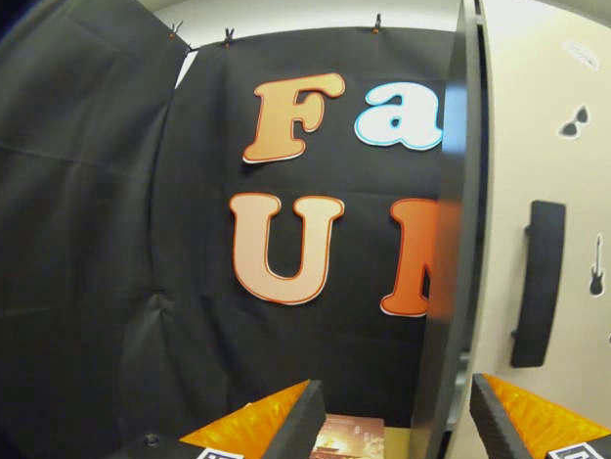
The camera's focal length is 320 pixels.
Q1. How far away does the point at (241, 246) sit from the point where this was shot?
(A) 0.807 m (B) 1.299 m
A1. (A)

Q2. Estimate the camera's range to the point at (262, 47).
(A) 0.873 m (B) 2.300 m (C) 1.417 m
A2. (A)

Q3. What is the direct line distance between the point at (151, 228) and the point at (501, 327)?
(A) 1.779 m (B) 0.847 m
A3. (B)

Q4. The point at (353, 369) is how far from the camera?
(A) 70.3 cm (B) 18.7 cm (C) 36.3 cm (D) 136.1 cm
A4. (A)

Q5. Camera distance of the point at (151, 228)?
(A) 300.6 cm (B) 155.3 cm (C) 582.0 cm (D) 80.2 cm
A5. (D)

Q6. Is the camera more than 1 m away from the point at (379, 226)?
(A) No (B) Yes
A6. (A)

